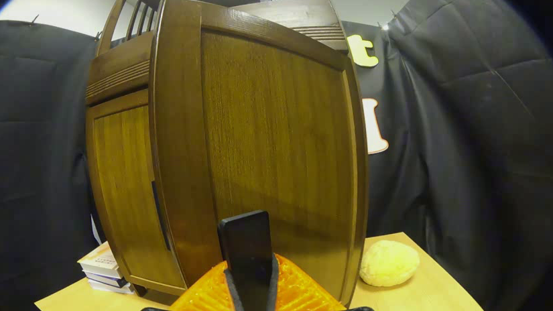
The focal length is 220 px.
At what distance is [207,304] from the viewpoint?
0.075 meters

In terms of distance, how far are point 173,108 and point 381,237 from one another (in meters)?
0.930

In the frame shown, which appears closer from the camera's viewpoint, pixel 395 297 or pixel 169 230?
pixel 169 230

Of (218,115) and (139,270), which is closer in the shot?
(218,115)

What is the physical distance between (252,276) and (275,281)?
0.018 meters

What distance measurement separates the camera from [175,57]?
129mm

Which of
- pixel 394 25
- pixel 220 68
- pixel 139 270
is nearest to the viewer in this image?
pixel 220 68

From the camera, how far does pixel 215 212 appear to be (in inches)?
6.03

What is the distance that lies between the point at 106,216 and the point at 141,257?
0.125m

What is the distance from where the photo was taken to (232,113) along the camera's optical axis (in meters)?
0.169

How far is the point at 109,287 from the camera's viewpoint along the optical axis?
35.2cm

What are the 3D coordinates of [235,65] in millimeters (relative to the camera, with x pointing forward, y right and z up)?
(169, -33, 89)

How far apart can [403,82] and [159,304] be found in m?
1.468

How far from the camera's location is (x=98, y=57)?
31.3 cm

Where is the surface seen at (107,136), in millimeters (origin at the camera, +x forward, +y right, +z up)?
(316, -318, 47)

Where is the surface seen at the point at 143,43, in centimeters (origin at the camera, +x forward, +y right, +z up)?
(30.6, -25.0, 25.5)

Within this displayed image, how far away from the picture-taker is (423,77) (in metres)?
0.795

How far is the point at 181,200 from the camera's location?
0.133 m

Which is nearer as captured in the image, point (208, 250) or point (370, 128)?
point (208, 250)

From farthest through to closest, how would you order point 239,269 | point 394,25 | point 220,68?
point 394,25 → point 220,68 → point 239,269

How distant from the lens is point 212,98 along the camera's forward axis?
15.7 cm

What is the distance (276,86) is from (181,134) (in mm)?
107

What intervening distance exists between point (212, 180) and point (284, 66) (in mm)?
145
